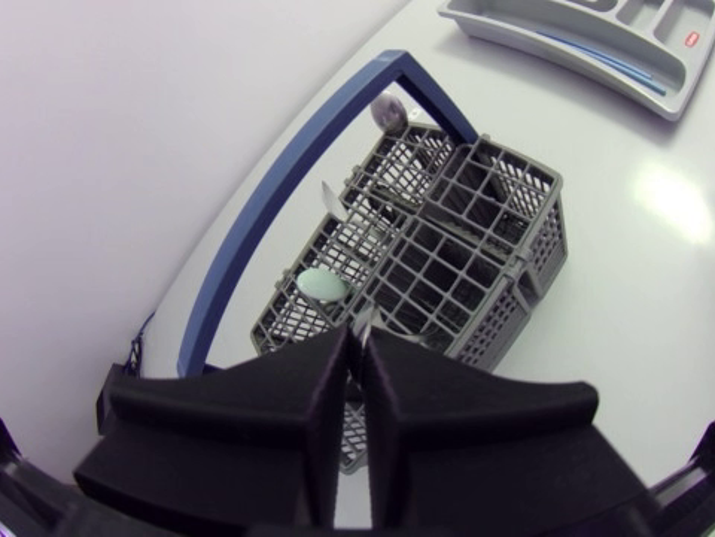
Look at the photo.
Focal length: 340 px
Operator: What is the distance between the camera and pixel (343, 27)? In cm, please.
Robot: Its depth is about 52.7 centimeters.
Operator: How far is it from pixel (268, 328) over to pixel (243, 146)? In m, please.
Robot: I get 0.463 meters.
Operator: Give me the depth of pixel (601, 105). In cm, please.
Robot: It's about 25.5 centimeters away.
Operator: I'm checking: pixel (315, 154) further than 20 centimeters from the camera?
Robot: no
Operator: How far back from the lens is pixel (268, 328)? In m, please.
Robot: About 0.261 meters.
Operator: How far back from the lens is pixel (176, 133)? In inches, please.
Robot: That's 20.1 inches.
